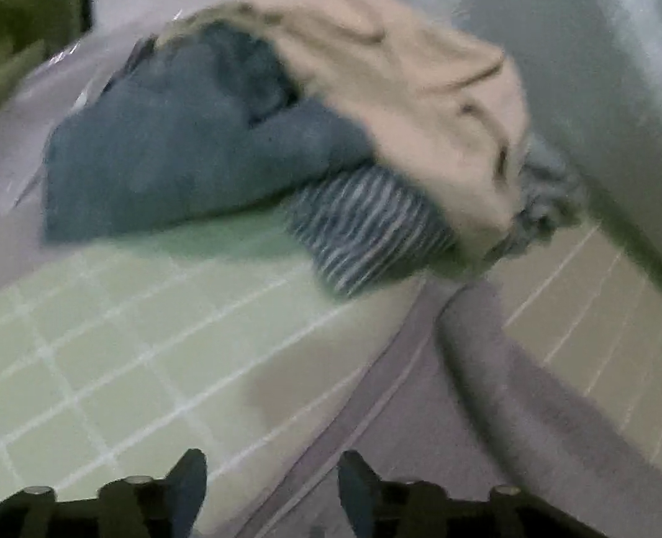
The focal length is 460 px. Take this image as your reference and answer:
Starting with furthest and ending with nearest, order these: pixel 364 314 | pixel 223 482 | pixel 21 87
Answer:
pixel 21 87, pixel 364 314, pixel 223 482

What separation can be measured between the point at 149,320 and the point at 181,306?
0.067ft

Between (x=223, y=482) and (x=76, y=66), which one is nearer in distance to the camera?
(x=223, y=482)

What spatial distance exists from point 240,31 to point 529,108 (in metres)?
0.353

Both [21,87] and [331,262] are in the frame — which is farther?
[21,87]

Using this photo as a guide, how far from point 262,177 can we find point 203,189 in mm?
35

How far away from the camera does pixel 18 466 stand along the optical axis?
0.172 meters

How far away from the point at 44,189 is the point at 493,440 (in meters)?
0.317

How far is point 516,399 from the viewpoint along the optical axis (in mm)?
261

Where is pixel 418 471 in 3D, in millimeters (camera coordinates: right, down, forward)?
(47, 101, 217)

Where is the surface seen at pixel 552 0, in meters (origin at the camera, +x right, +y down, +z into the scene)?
(0.232, -0.283, 0.381)

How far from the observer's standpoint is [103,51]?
1.275ft

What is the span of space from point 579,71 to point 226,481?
0.485 m

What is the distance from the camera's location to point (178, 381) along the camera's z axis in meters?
0.225

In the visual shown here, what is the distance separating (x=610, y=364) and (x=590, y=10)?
327 millimetres

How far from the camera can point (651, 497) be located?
0.229 meters

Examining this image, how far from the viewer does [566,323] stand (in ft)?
1.045

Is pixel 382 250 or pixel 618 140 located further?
pixel 618 140

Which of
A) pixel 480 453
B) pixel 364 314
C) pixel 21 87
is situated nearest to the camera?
pixel 480 453

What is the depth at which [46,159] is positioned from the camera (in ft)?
0.861

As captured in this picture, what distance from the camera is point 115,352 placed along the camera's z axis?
22.8 centimetres

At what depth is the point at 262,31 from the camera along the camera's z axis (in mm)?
294

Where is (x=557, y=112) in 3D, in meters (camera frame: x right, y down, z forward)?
(0.256, -0.183, 0.459)
